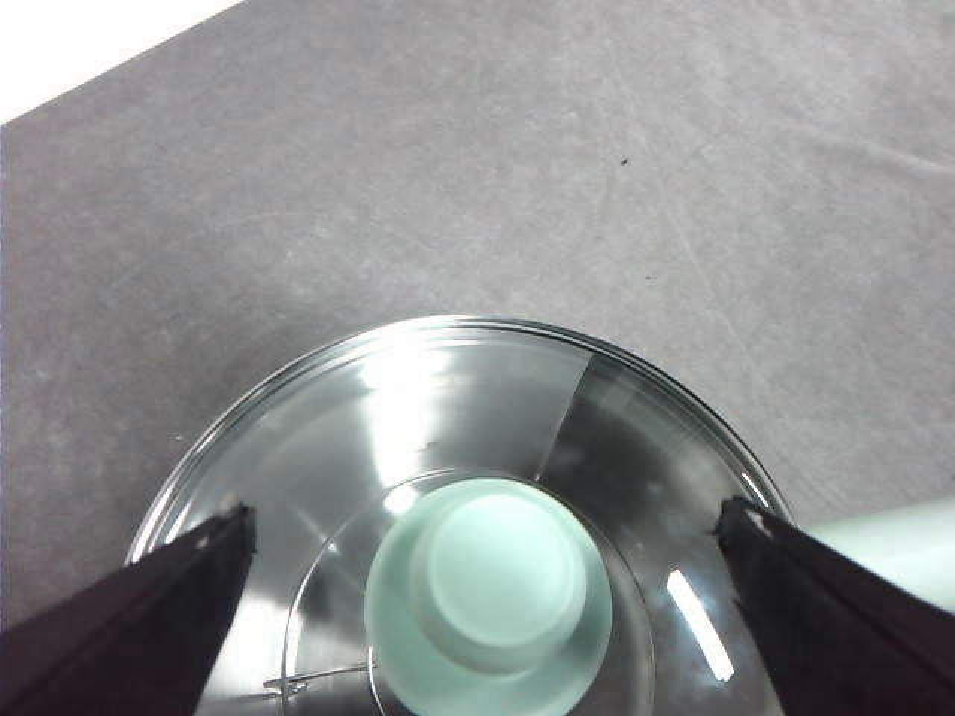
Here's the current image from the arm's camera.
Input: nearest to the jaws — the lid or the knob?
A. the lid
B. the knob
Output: B
